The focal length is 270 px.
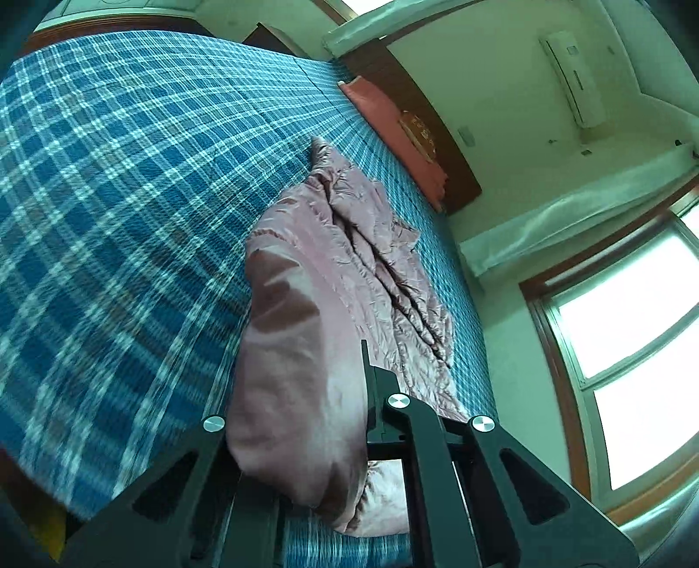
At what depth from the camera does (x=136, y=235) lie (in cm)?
15.6

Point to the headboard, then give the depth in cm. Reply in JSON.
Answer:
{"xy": [420, 129], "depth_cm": 153.1}

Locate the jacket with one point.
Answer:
(306, 350)

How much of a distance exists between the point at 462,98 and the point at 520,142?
57.0 centimetres

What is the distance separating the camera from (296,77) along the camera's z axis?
646mm

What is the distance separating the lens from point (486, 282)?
4.136 ft

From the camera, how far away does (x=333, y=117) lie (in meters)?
0.738

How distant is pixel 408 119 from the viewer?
1.460 metres

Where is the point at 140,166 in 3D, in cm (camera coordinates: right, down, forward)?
(-18.8, -10.8, 17.0)

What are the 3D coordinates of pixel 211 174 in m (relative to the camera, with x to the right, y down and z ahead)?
(-0.149, -0.120, 0.247)

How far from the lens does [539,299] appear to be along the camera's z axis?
3.383 feet

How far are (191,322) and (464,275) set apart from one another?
1.425 meters

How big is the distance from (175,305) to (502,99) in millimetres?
2296

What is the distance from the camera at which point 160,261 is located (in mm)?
169

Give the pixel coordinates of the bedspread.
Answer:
[109,196]

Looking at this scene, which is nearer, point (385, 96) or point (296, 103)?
point (296, 103)

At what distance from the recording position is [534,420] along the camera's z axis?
754 mm

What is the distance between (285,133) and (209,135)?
0.196m

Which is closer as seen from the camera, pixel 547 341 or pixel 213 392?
pixel 213 392

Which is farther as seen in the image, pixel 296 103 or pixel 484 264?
pixel 484 264
